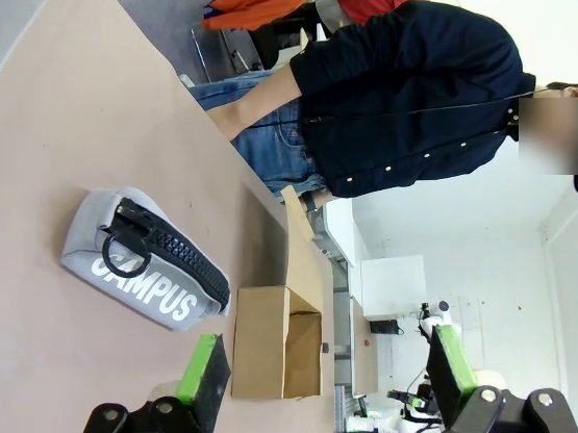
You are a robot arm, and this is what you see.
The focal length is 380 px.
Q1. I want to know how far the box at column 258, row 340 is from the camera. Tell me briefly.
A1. Maybe 57.9 centimetres.

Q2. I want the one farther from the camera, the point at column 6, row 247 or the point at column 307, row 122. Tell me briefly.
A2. Farther: the point at column 307, row 122

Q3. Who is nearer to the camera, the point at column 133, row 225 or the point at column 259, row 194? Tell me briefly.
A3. It's the point at column 133, row 225.

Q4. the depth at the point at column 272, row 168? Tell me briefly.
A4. The point at column 272, row 168 sits about 87.3 centimetres away.

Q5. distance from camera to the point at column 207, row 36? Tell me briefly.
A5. The camera is 204.4 centimetres from the point at column 207, row 36.

